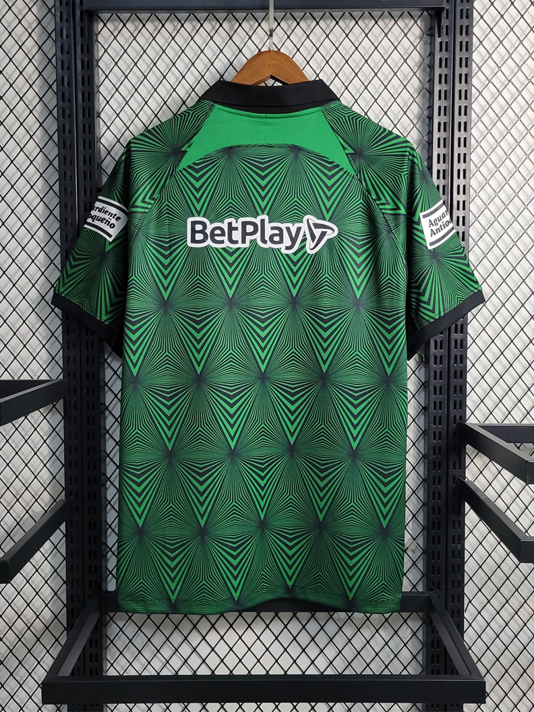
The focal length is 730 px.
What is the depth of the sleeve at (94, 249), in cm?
112.5
